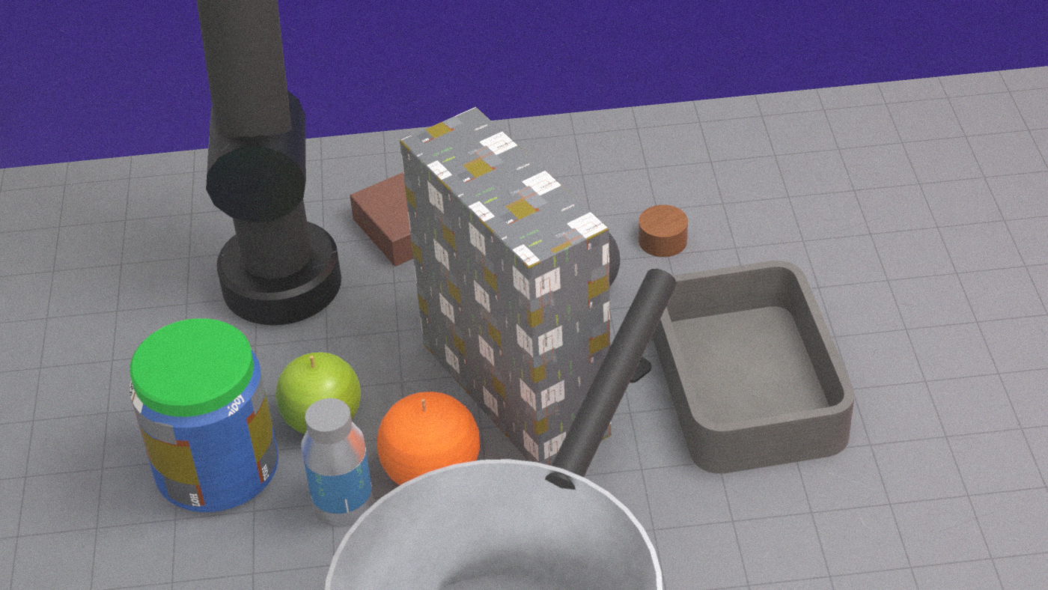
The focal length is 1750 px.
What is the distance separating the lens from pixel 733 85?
3117 mm

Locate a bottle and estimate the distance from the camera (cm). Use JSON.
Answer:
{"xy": [336, 464], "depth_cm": 117.3}

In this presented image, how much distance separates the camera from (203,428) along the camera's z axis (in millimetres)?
1167

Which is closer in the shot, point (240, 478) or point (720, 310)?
point (240, 478)

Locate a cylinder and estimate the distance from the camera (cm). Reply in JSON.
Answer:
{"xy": [662, 230], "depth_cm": 139.4}

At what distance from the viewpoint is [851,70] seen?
10.283ft

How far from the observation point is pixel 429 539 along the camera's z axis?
1.14 metres

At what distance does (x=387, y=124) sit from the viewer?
3.08 m

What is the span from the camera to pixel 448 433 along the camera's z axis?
1196 millimetres

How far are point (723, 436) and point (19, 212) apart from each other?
646 mm

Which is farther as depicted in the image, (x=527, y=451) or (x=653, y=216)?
(x=653, y=216)

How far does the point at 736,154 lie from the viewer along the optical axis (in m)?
1.49

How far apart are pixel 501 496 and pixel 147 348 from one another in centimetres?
26.8

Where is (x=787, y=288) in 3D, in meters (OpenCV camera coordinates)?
(0.201, -0.005, 1.336)

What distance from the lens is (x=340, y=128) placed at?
3.08 m

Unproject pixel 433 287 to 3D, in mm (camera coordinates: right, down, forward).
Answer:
(-65, -6, 1269)

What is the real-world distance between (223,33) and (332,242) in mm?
238

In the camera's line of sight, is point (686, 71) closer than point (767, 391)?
No

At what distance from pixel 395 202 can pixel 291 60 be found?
1870 millimetres
